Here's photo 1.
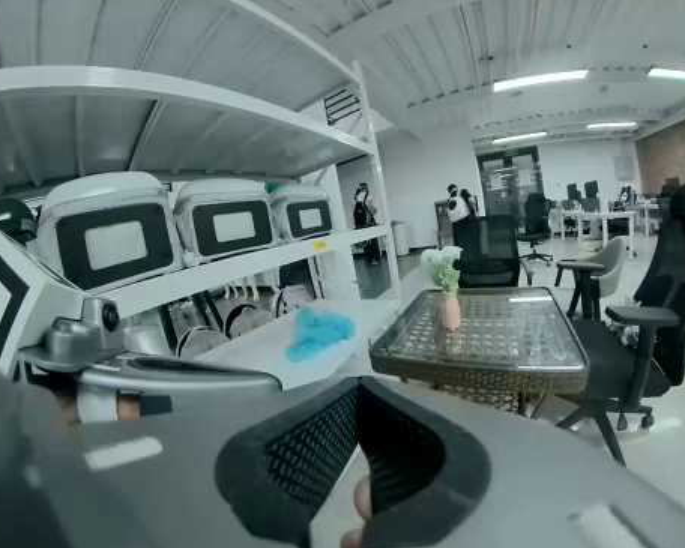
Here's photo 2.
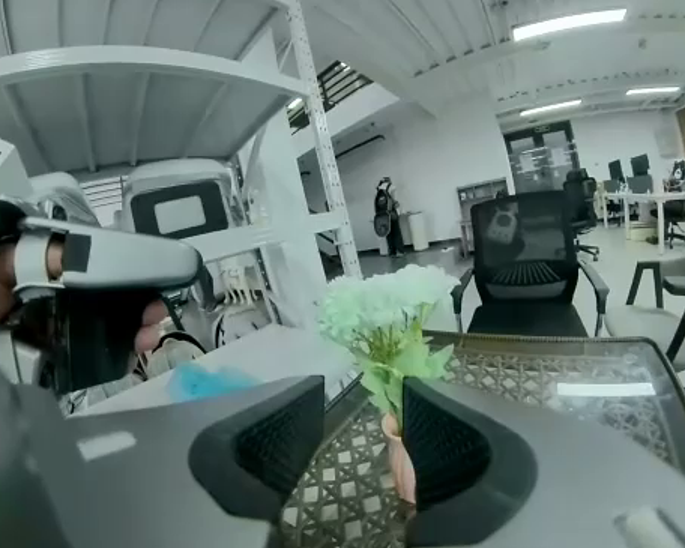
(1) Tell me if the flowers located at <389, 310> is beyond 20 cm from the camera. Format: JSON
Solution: {"answer": false}
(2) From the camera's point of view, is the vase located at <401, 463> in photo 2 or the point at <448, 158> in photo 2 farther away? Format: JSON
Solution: {"answer": "point at <448, 158> in photo 2"}
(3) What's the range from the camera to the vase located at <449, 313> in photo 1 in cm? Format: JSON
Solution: {"answer_cm": 70.5}
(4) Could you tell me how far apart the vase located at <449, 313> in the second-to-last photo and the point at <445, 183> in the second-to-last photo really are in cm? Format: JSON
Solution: {"answer_cm": 430.3}
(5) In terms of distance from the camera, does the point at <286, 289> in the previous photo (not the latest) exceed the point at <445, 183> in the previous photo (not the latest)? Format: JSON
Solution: {"answer": false}
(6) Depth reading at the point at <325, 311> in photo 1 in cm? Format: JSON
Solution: {"answer_cm": 126.8}
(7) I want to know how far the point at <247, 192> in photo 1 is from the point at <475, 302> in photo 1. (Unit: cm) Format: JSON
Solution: {"answer_cm": 97.7}
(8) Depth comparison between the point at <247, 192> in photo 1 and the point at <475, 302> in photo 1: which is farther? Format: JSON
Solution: {"answer": "point at <475, 302> in photo 1"}
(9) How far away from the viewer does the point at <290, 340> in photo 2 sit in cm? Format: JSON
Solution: {"answer_cm": 87.4}
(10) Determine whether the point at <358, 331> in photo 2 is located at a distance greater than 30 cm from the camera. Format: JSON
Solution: {"answer": false}
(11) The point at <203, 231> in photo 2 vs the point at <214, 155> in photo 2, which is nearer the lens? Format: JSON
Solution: {"answer": "point at <203, 231> in photo 2"}
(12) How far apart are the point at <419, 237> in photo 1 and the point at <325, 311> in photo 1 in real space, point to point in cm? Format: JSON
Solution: {"answer_cm": 394.5}
